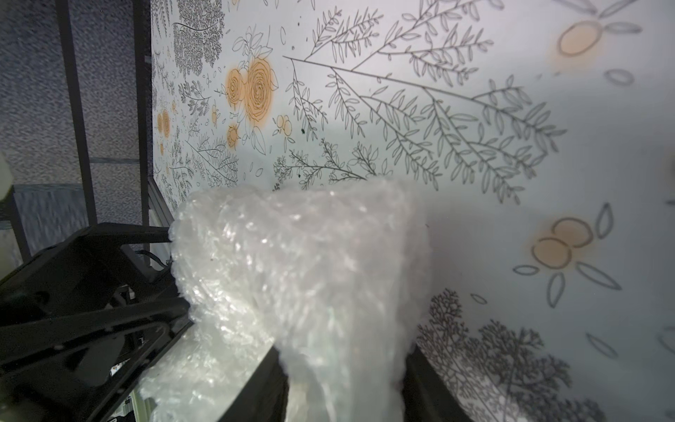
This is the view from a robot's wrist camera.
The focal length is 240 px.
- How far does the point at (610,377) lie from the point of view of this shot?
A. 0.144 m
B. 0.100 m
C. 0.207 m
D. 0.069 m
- D
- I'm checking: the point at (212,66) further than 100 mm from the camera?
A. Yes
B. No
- A
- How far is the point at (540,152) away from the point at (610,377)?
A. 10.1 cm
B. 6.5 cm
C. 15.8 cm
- B
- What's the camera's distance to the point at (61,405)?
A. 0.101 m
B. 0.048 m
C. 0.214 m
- A
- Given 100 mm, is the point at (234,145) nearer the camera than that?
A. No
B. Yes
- A
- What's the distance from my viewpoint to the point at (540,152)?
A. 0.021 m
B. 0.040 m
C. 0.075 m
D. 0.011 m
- C
